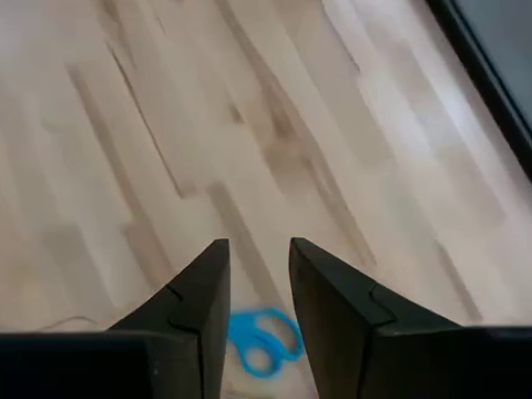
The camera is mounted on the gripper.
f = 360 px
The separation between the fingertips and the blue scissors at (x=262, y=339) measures 9.3 inches.
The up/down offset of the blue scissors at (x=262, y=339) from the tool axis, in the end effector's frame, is 6.8 inches down.
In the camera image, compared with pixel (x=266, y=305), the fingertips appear higher.
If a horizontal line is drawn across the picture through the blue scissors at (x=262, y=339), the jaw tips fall above it.
